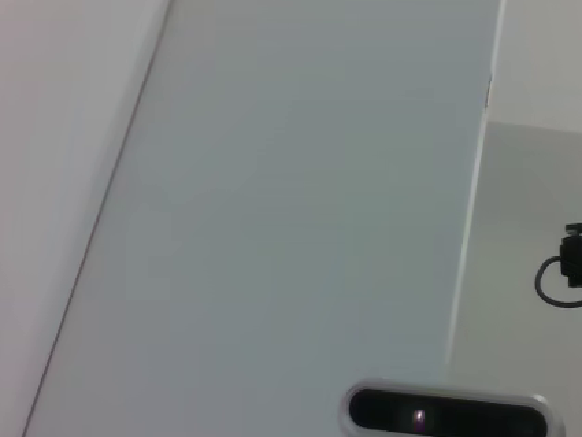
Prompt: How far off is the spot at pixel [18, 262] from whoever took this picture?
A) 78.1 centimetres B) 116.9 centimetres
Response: A)

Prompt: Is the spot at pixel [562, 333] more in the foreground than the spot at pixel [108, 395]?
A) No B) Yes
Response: A)

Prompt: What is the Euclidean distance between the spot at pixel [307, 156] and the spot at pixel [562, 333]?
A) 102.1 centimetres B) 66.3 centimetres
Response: A)

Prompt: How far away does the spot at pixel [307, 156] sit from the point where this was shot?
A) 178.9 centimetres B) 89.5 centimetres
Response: B)

